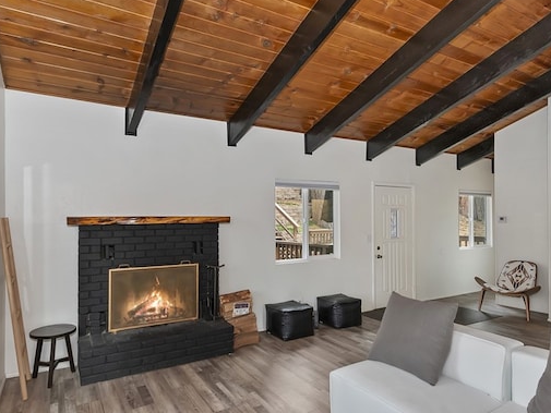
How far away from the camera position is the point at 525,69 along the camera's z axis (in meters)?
4.11

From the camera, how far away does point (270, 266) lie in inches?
184

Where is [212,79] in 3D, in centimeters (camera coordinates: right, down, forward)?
(-60, -120, 344)

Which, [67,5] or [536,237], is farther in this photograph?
[536,237]

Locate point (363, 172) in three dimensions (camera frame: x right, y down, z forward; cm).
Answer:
(132, -51, 555)

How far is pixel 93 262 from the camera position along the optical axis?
11.4 feet

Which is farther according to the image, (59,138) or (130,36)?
(59,138)

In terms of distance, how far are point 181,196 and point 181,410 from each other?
7.11ft

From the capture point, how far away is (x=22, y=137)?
10.8ft

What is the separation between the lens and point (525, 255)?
5.72 meters

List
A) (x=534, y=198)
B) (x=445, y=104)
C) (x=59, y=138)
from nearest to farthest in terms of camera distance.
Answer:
(x=59, y=138)
(x=445, y=104)
(x=534, y=198)

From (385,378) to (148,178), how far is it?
2.94 m

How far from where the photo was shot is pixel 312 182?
16.6ft

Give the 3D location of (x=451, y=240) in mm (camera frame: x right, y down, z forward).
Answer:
(3103, 602, 6571)

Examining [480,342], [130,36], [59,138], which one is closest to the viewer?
[480,342]

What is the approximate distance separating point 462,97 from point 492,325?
306 centimetres

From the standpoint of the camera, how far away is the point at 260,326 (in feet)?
15.0

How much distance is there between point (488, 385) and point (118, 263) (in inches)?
125

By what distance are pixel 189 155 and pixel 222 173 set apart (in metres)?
0.44

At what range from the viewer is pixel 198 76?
339 centimetres

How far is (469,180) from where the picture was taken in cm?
683

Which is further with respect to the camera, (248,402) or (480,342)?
(248,402)

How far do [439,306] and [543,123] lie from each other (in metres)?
4.57
